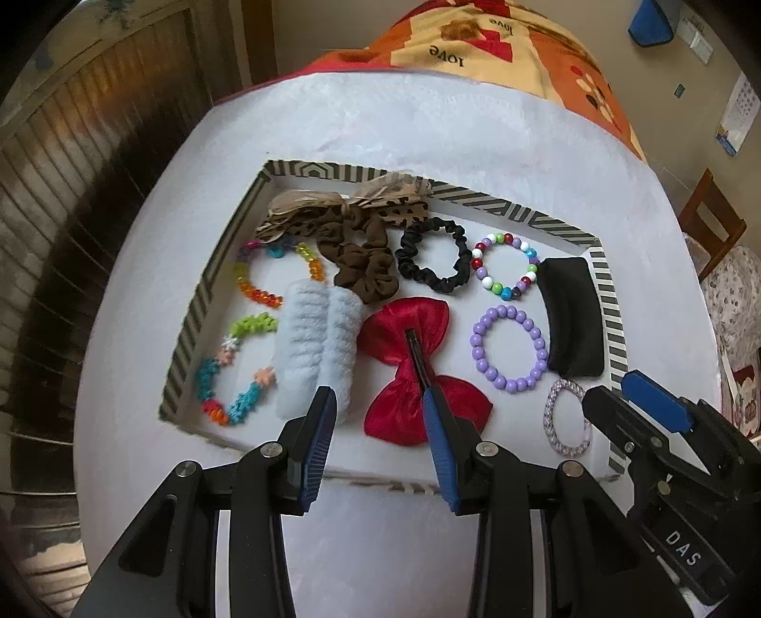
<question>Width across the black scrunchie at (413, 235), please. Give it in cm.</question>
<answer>5.9 cm</answer>
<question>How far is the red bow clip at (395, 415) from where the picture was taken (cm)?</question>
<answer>17.1 cm</answer>
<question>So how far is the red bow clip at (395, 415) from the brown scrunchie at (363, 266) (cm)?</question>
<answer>10.2 cm</answer>
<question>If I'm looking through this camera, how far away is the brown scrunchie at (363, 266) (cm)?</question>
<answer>20.2 cm</answer>
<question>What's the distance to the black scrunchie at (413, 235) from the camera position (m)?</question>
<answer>0.224 m</answer>
